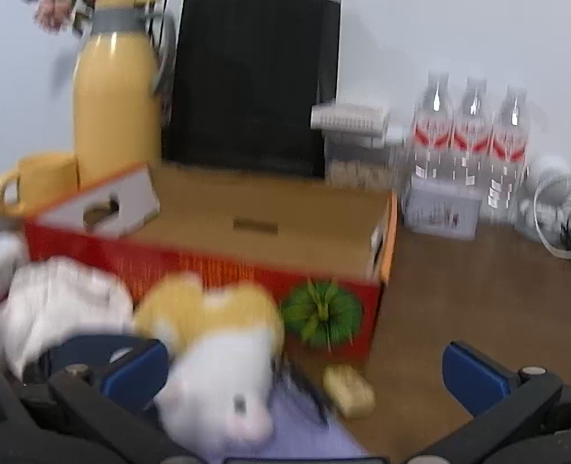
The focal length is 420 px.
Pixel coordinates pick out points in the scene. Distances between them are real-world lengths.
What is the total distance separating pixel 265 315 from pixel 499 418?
20.4 centimetres

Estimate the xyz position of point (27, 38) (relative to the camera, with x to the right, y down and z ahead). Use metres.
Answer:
(-0.688, -0.513, 0.876)

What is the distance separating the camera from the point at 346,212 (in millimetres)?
500

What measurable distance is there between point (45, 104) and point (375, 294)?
3.298ft

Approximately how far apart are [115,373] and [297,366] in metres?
0.209

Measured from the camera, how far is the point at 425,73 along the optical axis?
2.065 feet

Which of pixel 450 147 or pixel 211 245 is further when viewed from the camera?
pixel 450 147

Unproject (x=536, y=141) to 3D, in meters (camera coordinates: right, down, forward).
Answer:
(0.413, -0.153, 0.597)

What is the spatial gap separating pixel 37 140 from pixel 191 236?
2.490 feet

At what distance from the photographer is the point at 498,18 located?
55.4cm

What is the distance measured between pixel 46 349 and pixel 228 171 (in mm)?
465

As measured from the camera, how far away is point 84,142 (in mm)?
562

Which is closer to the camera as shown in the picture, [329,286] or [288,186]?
[329,286]

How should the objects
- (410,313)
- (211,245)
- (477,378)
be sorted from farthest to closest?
(211,245) → (410,313) → (477,378)

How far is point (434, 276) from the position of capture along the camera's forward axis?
44.7 centimetres

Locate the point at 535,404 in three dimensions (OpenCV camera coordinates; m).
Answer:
(0.049, 0.034, 0.068)

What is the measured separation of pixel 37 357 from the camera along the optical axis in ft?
0.821

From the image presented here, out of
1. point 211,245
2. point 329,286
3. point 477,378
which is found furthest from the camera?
point 211,245

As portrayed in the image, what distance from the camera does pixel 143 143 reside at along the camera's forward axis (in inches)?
23.20

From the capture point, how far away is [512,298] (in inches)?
15.90

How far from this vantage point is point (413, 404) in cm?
26.1

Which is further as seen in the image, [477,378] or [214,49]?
[214,49]

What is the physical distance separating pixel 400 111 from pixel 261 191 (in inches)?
11.96
